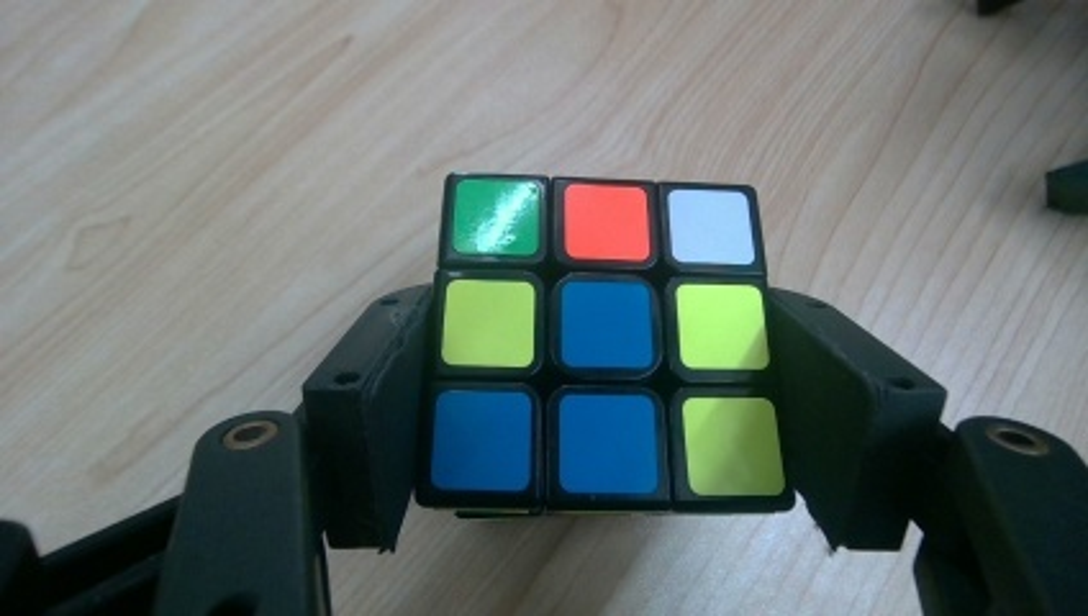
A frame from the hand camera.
Estimate the puzzle cube's real width, not how big it looks in the image. (in mm) Answer in JSON. Answer: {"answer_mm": 53}
